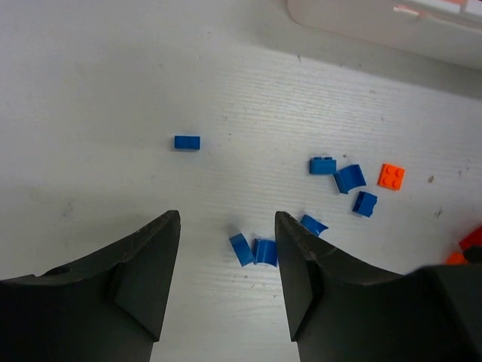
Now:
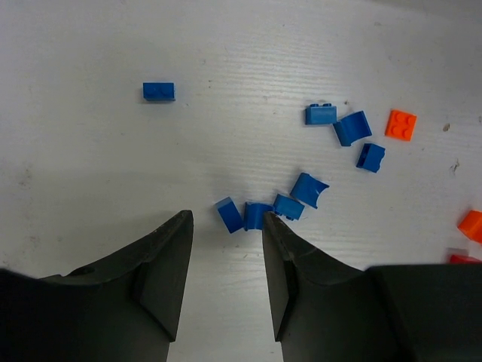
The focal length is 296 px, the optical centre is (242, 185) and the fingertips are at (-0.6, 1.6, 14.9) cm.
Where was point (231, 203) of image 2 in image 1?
[242, 238]
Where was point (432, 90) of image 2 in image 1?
[418, 147]
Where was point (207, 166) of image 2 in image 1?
[223, 206]
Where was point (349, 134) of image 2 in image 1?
[346, 183]
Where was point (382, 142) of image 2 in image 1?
[374, 190]
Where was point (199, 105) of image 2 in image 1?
[219, 154]
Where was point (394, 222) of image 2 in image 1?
[385, 261]
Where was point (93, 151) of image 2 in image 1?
[127, 189]
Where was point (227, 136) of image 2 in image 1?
[241, 181]
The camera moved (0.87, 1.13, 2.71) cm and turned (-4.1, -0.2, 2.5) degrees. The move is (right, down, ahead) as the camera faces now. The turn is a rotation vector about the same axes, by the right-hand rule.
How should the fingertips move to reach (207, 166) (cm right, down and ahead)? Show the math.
Same point in image 1: (223, 206)
Lens distortion: small
With the camera's turn undone = (223, 206) rotated by (4.1, 0.2, -2.5) degrees = (225, 186)
Parallax in y = 186 - 166 = 20 px
Pixels from centre = 186 - 185 = 1 px
Depth = (focal length * move down - pixels from centre * move ahead) / parallax = (296 * 1.13 - 1 * 2.71) / 20 = (334.48 - 2.71) / 20 = 331.77 / 20 = 16.6 cm
Right of the camera = (x - centre x) * depth / focal length = (207 - 242) * 16.6 / 296 = -2.0 cm
Down from the camera = (y - centre y) * depth / focal length = (166 - 185) * 16.6 / 296 = -1.1 cm
Offset = (right, down, depth) - fingertips = (-2.0, -1.1, 16.6) - (-0.6, 1.6, 14.9) = (-1.4, -2.7, 1.7) cm
Would the fingertips close on that exact spot? no
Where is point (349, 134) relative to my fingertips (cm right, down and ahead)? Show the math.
Same point in image 1: (346, 183)
Lens distortion: small
With the camera's turn undone = (346, 183) rotated by (4.1, 0.2, -2.5) degrees = (347, 157)
Parallax in y = 157 - 134 = 23 px
Pixels from centre = 157 - 185 = -28 px
Depth = (focal length * move down - pixels from centre * move ahead) / parallax = (296 * 1.13 - (-28) * 2.71) / 23 = (334.48 - (-75.88)) / 23 = 410.36 / 23 = 17.8 cm
Right of the camera = (x - centre x) * depth / focal length = (349 - 242) * 17.8 / 296 = 6.4 cm
Down from the camera = (y - centre y) * depth / focal length = (134 - 185) * 17.8 / 296 = -3.1 cm
Offset = (right, down, depth) - fingertips = (6.4, -3.1, 17.8) - (-0.6, 1.6, 14.9) = (7.0, -4.7, 2.9) cm
Would the fingertips close on that exact spot? no
